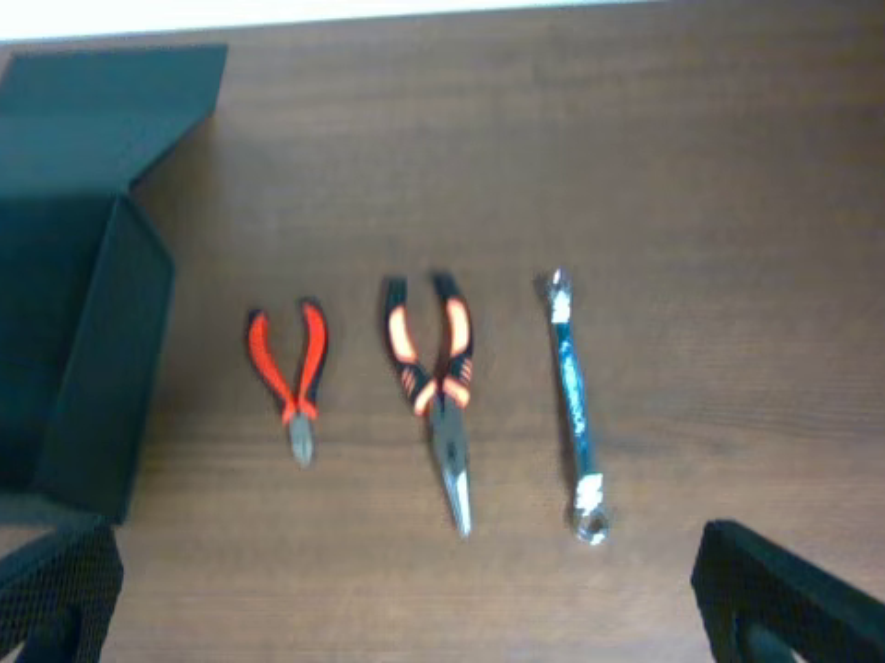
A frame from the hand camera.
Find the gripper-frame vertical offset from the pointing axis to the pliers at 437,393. The gripper's vertical error to the pliers at 437,393, expressed in its own frame, is 11.3 cm down.
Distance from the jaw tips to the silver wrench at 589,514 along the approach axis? Looks like 18.9 cm.
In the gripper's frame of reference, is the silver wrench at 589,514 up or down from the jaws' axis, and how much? The TCP, moving up or down in the gripper frame to center on the silver wrench at 589,514, needs to go 16.1 cm down.
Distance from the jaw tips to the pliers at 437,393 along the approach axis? Looks like 24.0 cm.
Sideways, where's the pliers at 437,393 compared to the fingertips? 1.8 cm to the right to line up with the pliers at 437,393.
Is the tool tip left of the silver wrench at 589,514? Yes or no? Yes
